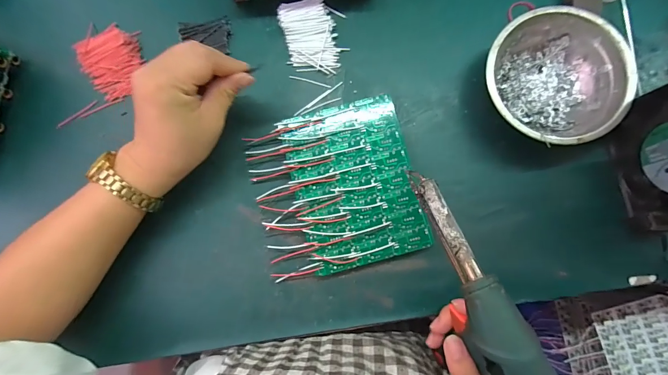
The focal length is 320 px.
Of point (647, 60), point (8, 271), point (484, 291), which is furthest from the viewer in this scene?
point (647, 60)

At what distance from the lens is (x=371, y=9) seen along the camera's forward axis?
1.110ft

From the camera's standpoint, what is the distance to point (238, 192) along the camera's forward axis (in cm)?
31.4

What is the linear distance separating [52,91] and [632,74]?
586 mm

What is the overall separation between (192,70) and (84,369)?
0.855 feet

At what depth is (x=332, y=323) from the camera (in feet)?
0.985

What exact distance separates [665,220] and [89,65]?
22.11 inches

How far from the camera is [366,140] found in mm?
308

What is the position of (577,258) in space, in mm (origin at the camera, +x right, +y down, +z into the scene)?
(233, 68, 303)

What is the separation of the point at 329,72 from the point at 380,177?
0.122m

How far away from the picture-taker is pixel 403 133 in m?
0.323

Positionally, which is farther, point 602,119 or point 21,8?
point 21,8

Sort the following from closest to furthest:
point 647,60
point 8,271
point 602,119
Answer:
point 8,271
point 602,119
point 647,60

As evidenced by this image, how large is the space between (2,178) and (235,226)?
0.835ft

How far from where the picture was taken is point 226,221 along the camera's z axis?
0.311m

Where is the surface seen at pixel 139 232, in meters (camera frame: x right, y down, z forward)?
(-0.182, 0.043, 0.298)

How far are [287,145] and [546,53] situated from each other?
10.95 inches

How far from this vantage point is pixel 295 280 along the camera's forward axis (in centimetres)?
30.4

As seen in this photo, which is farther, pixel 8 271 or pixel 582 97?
pixel 582 97

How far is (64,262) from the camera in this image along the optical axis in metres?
0.257

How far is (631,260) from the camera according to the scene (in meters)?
0.304

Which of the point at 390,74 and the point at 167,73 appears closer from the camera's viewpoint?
the point at 167,73

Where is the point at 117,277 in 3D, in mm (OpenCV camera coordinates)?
(-203, 84, 298)
